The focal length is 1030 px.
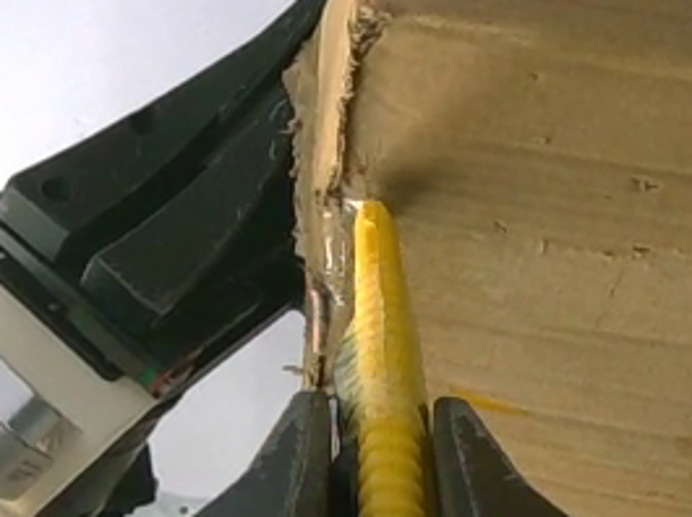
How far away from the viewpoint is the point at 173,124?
279 mm

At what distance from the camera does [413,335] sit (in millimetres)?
153

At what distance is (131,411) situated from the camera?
0.267 m

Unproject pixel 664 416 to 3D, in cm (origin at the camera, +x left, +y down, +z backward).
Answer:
(-7.7, 3.8, -24.4)

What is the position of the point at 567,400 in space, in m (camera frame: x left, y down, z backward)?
(-0.054, 0.034, -0.245)

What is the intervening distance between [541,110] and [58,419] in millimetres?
121

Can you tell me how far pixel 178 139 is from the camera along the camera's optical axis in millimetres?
277

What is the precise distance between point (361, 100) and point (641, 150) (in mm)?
55

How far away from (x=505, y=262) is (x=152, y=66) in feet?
2.099

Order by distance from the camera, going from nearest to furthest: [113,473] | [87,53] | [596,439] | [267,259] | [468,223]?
[468,223], [596,439], [267,259], [113,473], [87,53]

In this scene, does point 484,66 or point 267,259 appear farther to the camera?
point 267,259

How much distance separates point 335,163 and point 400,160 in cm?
1.4

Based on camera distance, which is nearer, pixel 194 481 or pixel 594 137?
pixel 594 137

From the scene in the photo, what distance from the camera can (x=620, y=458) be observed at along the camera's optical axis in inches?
10.00

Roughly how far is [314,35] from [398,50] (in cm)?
9.5

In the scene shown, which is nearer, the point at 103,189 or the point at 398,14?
the point at 398,14

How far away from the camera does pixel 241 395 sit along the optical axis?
86.9 centimetres

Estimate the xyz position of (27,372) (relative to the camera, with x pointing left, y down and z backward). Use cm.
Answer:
(7.9, 2.8, -25.6)

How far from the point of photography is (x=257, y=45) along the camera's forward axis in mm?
285

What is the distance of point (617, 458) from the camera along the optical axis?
0.834 feet

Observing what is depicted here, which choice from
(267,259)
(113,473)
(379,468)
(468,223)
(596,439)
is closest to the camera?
(379,468)

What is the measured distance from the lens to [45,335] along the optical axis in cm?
26.1

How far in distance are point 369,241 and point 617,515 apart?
0.137 meters
